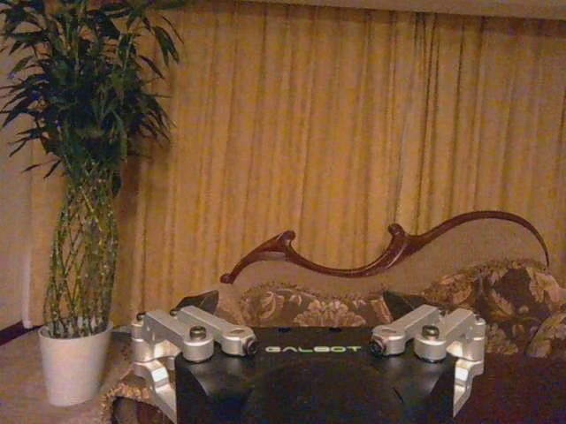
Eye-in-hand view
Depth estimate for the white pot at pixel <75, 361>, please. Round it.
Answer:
The depth is 1.7 meters.
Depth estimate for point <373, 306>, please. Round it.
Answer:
The depth is 1.6 meters.
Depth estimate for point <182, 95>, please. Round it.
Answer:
The depth is 2.3 meters.
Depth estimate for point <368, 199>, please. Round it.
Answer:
The depth is 2.3 meters.
